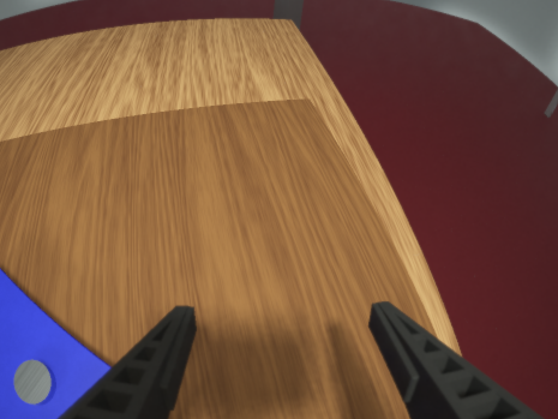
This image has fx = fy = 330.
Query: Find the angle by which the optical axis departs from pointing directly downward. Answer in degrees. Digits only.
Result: 39
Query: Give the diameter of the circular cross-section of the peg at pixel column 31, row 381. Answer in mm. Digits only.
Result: 25
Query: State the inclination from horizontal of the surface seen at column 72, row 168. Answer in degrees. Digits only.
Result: 0
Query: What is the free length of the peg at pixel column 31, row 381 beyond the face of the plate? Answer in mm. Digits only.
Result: 6
